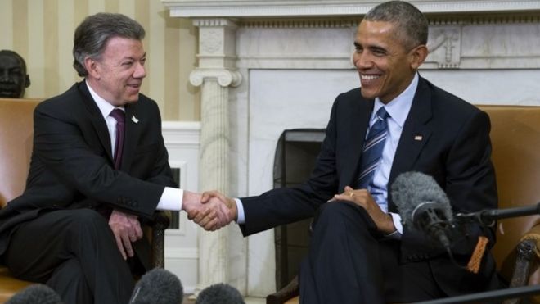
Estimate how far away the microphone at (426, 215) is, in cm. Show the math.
Edges: (411, 171), (445, 249)
True size across the line of sight ≈ 16.0 cm
Size in the image = sqrt((445 - 411)^2 + (249 - 171)^2) = 85 px
Focal length ≈ 1470 px
Distance from the camera = focal length * true size / size in the image = 1470 * 16.0 / 85 = 276.7 cm
